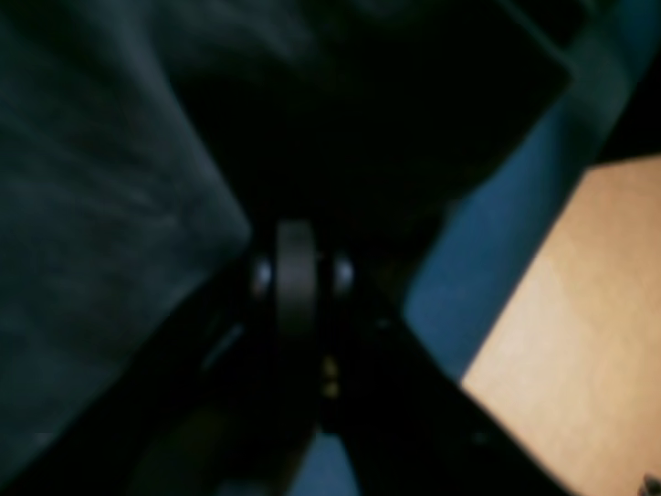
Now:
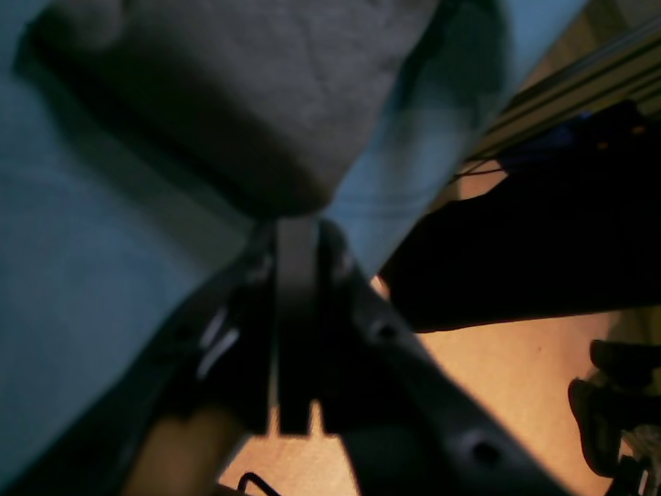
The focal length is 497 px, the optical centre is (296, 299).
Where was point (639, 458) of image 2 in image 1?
out of view
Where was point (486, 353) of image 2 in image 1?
[620, 188]
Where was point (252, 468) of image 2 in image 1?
hidden
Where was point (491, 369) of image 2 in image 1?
[627, 205]
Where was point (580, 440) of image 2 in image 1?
out of view
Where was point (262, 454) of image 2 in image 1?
hidden
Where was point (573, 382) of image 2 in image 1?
out of view
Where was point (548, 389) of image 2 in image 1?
out of view
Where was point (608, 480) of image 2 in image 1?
out of view
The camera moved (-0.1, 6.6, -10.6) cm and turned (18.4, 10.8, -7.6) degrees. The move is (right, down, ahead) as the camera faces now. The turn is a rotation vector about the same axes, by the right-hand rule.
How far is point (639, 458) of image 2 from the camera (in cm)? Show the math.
In image 1: out of view, so can't triangulate
Depth by eye: about 159.5 cm
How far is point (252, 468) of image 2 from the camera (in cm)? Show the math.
In image 1: hidden, so can't triangulate
Depth by eye: about 99.8 cm
